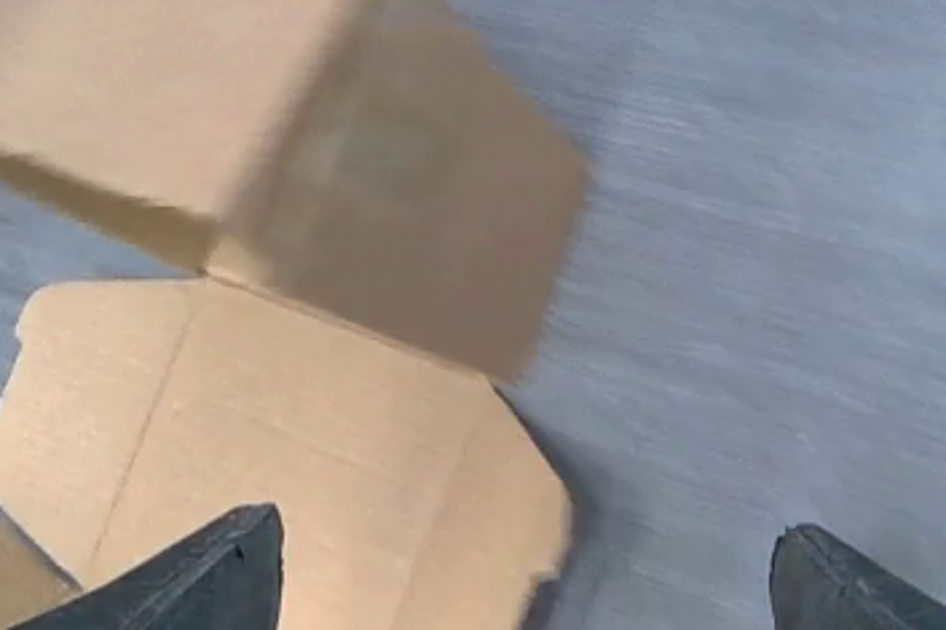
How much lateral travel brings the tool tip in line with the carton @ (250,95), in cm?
Left: 4.7 centimetres.

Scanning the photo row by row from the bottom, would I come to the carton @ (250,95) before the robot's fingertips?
No.

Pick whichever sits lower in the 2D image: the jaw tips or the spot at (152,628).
The spot at (152,628).

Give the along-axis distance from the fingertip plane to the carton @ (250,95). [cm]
Roughly 7.3 centimetres.

